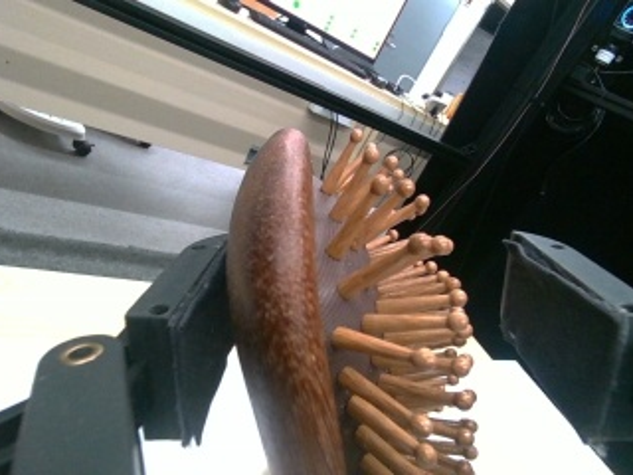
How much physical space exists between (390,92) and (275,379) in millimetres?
1585

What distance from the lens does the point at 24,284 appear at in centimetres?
30.5

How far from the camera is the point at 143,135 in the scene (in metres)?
1.25

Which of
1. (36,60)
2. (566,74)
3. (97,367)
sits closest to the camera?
(97,367)

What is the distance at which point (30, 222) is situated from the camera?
123.5 centimetres

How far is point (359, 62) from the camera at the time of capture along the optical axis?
1580 mm

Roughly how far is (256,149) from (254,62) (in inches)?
19.18

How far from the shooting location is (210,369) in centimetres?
8.2

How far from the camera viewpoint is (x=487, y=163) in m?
1.27

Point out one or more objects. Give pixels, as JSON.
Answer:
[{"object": "bristle pins", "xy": [394, 327]}]

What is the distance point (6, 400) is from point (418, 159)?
60.34 inches

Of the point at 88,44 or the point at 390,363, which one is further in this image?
the point at 88,44

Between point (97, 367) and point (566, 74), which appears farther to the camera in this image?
point (566, 74)

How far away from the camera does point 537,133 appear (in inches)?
49.90

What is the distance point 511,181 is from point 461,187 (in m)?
0.17

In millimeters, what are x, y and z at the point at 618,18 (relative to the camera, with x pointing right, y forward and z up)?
(826, 1141, 599)

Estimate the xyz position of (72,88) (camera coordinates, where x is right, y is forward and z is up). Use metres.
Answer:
(-0.625, 1.112, 0.383)

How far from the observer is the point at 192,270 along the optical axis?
0.273 feet
